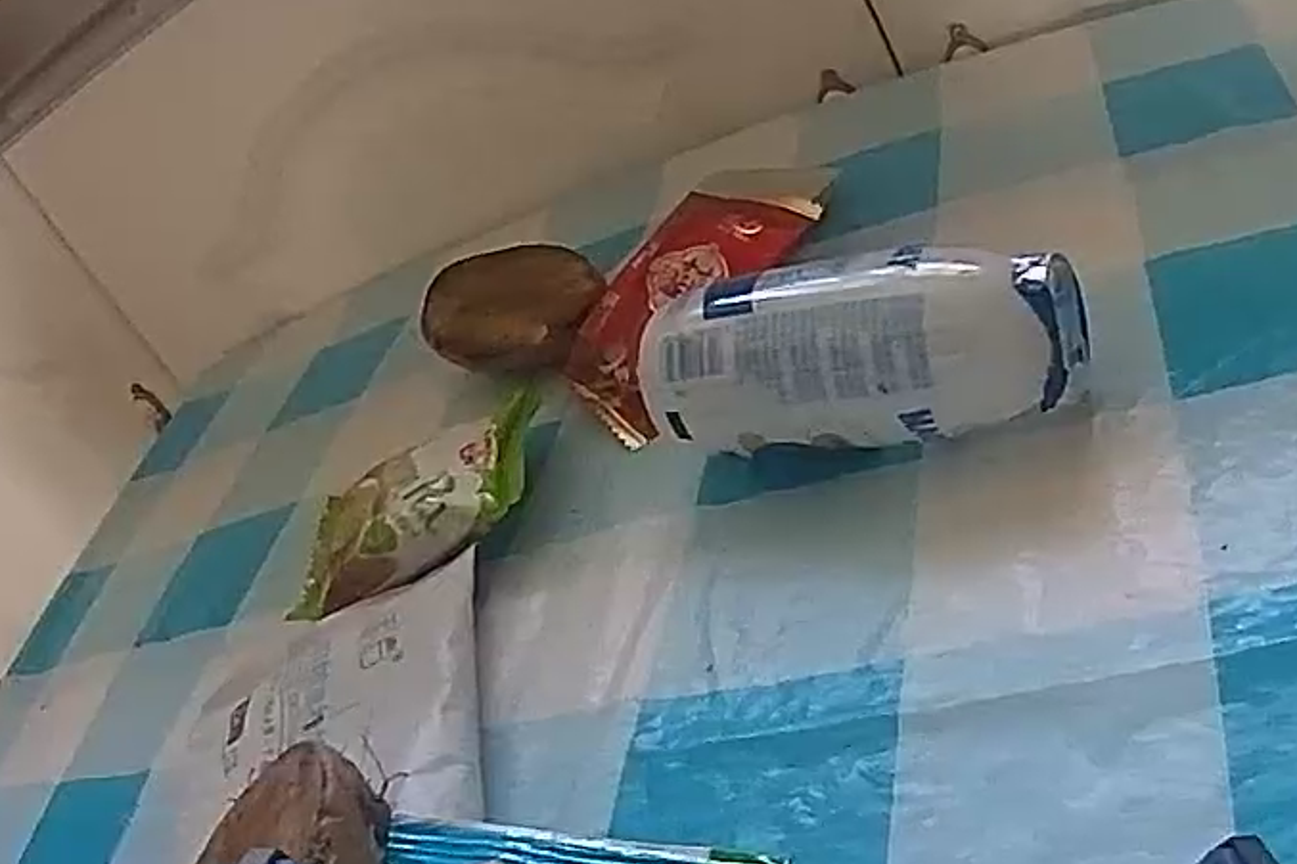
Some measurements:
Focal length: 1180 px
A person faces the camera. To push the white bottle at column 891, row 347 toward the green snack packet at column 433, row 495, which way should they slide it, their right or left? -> right
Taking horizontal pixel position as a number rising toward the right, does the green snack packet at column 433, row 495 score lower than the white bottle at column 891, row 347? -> yes
